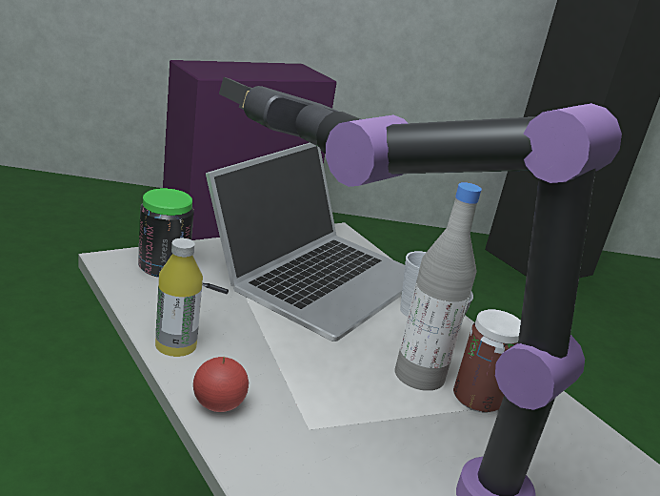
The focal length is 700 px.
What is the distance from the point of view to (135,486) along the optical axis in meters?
1.916

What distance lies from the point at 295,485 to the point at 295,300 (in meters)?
0.394

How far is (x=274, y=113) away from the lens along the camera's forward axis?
0.809 m

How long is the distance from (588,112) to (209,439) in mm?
562

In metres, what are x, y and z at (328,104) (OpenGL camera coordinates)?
(-0.008, 0.551, -2.713)

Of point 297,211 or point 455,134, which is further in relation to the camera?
point 297,211

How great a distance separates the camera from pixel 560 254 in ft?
2.234

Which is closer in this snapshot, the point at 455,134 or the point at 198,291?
the point at 455,134

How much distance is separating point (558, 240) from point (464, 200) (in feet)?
0.795

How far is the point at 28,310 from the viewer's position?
2.580m

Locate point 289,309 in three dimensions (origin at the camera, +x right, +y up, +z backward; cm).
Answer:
(-6.6, -9.9, -112.9)

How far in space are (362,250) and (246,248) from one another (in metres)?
0.270

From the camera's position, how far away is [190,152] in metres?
2.511

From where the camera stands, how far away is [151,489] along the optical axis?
1.916 m

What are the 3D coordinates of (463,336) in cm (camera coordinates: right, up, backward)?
(22.1, -14.6, -116.5)

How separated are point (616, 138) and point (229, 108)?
1968mm

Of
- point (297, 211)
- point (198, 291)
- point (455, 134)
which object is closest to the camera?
point (455, 134)

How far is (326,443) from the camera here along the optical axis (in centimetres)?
87.9

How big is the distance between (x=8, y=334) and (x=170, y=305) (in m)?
1.749

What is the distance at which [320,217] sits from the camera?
1.370 m

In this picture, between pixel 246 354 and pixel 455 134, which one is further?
pixel 246 354

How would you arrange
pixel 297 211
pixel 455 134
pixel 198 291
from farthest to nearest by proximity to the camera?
pixel 297 211, pixel 198 291, pixel 455 134

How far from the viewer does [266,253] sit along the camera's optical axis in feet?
4.057
